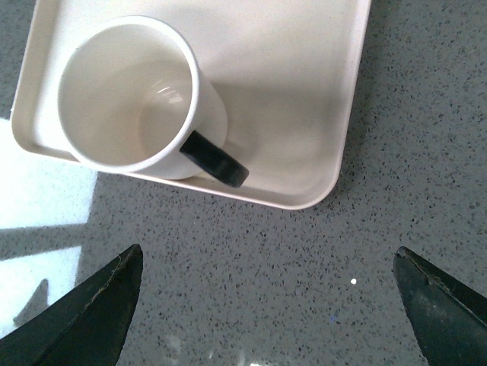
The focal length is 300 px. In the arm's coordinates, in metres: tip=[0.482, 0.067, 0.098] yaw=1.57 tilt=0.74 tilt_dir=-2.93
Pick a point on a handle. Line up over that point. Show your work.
Handle: pixel (208, 156)
Spot straight below the gripper: (286, 250)
Error right in the picture ≈ -0.042 m
Error up in the picture ≈ 0.054 m
Picture right, in the arm's axes = (cos(yaw), sin(yaw)) = (cos(1.57), sin(1.57)) = (0.001, 1.000)
Picture up, in the arm's axes = (-sin(yaw), cos(yaw)) = (-1.000, 0.001)
Move = error right × picture right + error up × picture up = -0.042 × (0.001, 1.000) + 0.054 × (-1.000, 0.001) = (-0.054, -0.042) m
Target = tip + move = (0.482, 0.067) + (-0.054, -0.042) = (0.428, 0.025) m
Distance to move = √((-0.054)² + (-0.042)²) = 0.068 m
Lined up before moving (within 0.02 m)? 0.068 ≥ 0.02, so no
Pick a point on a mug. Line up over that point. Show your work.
Mug: pixel (141, 110)
Spot straight below the gripper: (286, 250)
Error right in the picture ≈ -0.125 m
Error up in the picture ≈ 0.117 m
Picture right, in the arm's axes = (cos(yaw), sin(yaw)) = (cos(1.57), sin(1.57)) = (0.001, 1.000)
Picture up, in the arm's axes = (-sin(yaw), cos(yaw)) = (-1.000, 0.001)
Move = error right × picture right + error up × picture up = -0.125 × (0.001, 1.000) + 0.117 × (-1.000, 0.001) = (-0.117, -0.125) m
Target = tip + move = (0.482, 0.067) + (-0.117, -0.125) = (0.365, -0.058) m
Distance to move = √((-0.117)² + (-0.125)²) = 0.171 m
Lined up before moving (within 0.02 m)? 0.171 ≥ 0.02, so no
